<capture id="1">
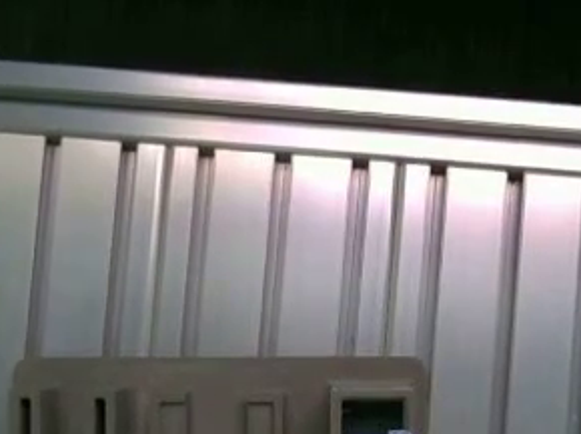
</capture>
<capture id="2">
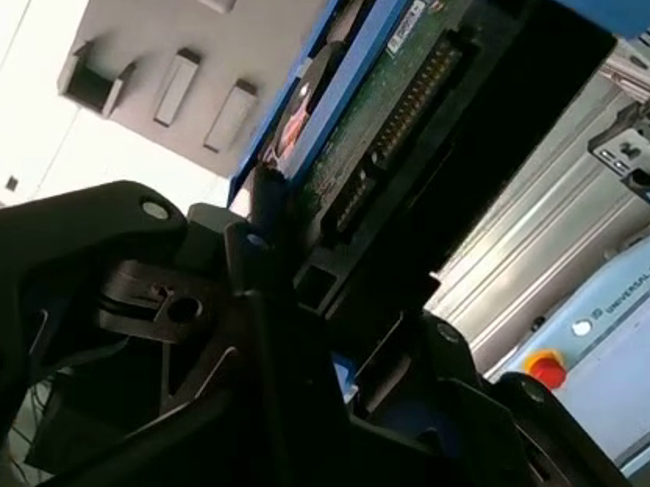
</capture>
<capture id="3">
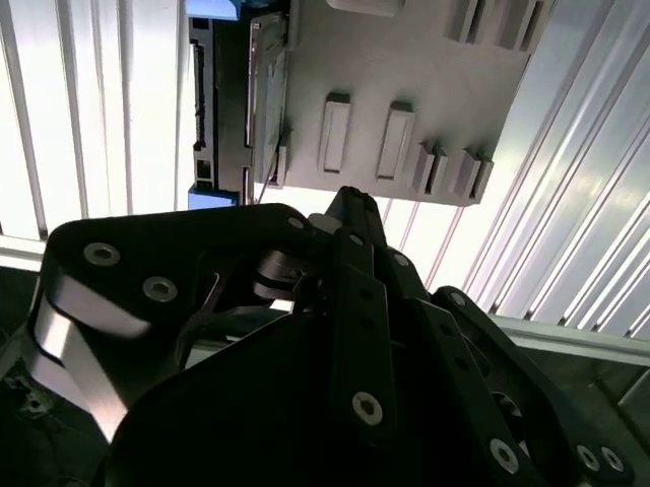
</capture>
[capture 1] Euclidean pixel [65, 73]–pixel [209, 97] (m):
0.08
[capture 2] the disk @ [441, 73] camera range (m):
0.11
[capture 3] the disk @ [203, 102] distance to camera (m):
0.15
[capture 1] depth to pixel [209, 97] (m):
0.42
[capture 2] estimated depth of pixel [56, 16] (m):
0.44
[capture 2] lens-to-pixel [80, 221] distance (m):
0.10
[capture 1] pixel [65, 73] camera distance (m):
0.43
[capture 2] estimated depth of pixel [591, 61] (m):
0.11
